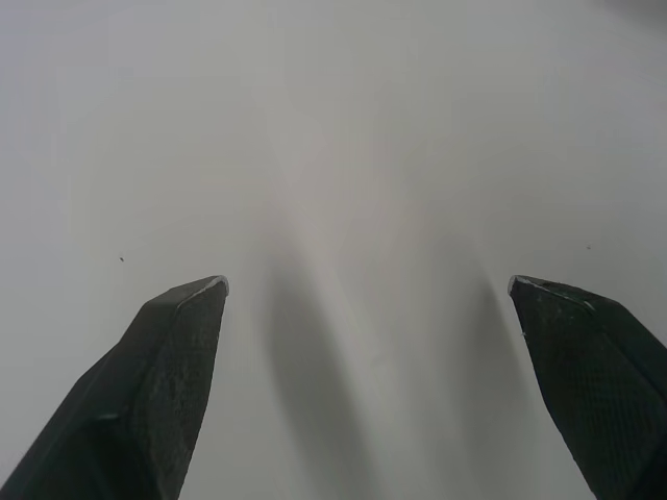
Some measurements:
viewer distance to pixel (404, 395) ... 11.5 cm
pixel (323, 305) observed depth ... 12.5 cm
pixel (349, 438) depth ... 11.6 cm
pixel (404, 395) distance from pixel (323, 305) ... 3.5 cm
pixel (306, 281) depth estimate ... 12.7 cm
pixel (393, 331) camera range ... 11.9 cm
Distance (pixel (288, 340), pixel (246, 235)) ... 3.6 cm
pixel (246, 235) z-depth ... 13.4 cm
